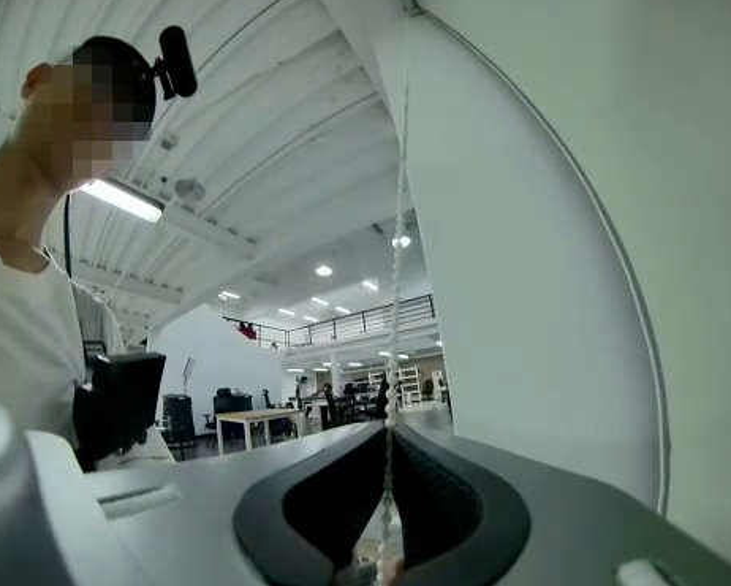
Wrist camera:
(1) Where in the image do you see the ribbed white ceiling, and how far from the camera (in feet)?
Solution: (269, 122), 4.2 feet
